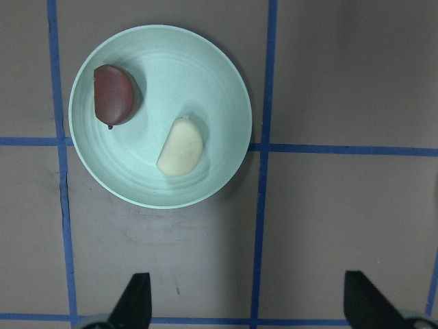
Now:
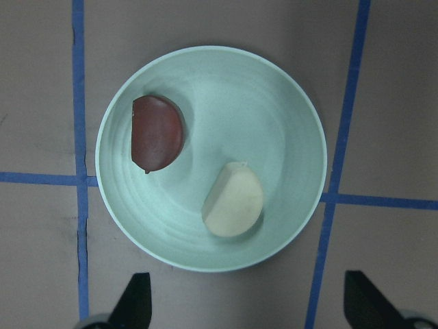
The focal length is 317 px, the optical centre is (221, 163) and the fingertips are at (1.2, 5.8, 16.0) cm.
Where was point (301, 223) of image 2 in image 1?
[237, 165]
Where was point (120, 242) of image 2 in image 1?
[95, 192]
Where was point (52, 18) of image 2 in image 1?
[32, 11]
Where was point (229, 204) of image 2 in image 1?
[174, 149]
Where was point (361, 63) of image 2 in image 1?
[276, 35]
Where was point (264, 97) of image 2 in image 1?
[200, 66]
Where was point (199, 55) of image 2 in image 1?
[145, 33]
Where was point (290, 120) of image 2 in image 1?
[223, 83]
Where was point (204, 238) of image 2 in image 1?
[162, 184]
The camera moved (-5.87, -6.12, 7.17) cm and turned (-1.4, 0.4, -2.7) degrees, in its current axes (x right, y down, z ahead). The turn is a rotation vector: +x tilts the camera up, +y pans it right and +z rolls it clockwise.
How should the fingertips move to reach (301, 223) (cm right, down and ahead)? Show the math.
In image 1: (237, 165)
Lens distortion: small
Without the rotation = (237, 165) rotated by (1.4, -0.4, 2.7) degrees = (235, 158)
Shift in x = 235 - 301 = -66 px
Pixels from centre = 235 - 221 = 14 px
Depth = (focal length * move right - pixels from centre * move ahead) / shift = (317 * (-5.87) - 14 * 7.17) / (-66) = (-1860.79 - 100.38) / (-66) = -1961.17 / (-66) = 29.7 cm
Right of the camera = (x - centre x) * depth / focal length = (301 - 221) * 29.7 / 317 = 7.5 cm
Down from the camera = (y - centre y) * depth / focal length = (223 - 163) * 29.7 / 317 = 5.6 cm
From the fingertips = (right, down, depth) - fingertips = (7.5, 5.6, 29.7) - (1.2, 5.8, 16.0) = (6.3, -0.2, 13.7) cm
Between the fingers? no
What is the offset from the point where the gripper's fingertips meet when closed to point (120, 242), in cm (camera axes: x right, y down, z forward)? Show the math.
In image 1: (95, 192)
Lens distortion: small
Without the rotation = (95, 192) rotated by (1.4, -0.4, 2.7) degrees = (92, 178)
Shift in y = 178 - 242 = -64 px
Pixels from centre = 178 - 163 = 15 px
Depth = (focal length * move down - pixels from centre * move ahead) / shift = (317 * (-6.12) - 15 * 7.17) / (-64) = (-1940.04 - 107.55) / (-64) = -2047.59 / (-64) = 32.0 cm
Right of the camera = (x - centre x) * depth / focal length = (120 - 221) * 32.0 / 317 = -10.2 cm
Down from the camera = (y - centre y) * depth / focal length = (242 - 163) * 32.0 / 317 = 8.0 cm
From the fingertips = (right, down, depth) - fingertips = (-10.2, 8.0, 32.0) - (1.2, 5.8, 16.0) = (-11.4, 2.2, 16.0) cm
Between the fingers? no
